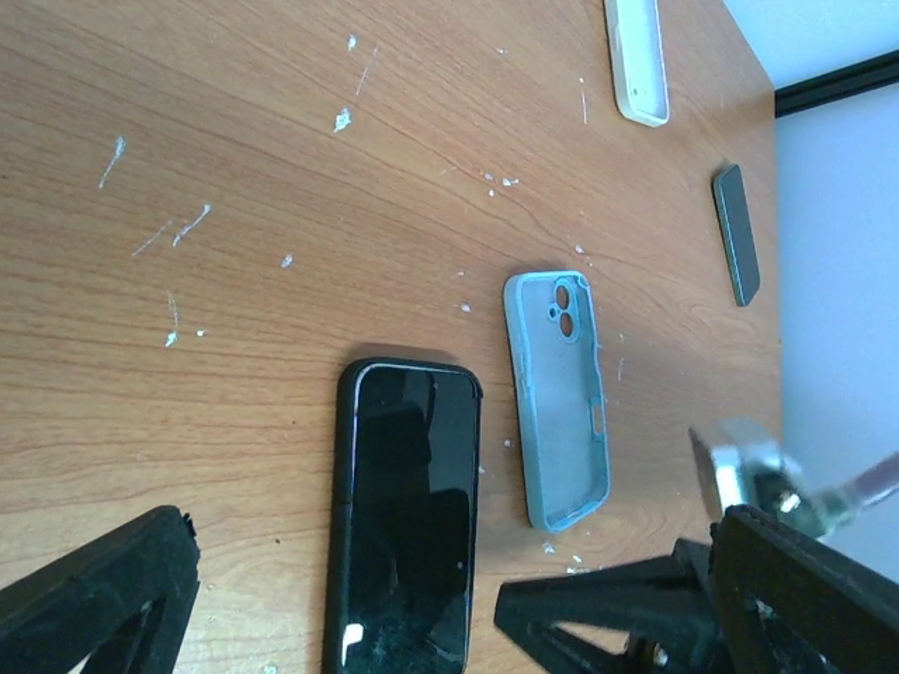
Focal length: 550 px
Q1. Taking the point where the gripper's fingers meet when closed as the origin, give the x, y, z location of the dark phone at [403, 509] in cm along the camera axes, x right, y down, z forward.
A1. -1.9, 3.9, 14.2

